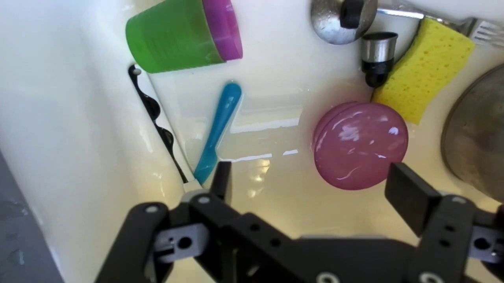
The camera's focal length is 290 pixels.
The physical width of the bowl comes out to 121 millimeters.
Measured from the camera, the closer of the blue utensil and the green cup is the green cup.
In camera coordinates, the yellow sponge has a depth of 353 millimeters.
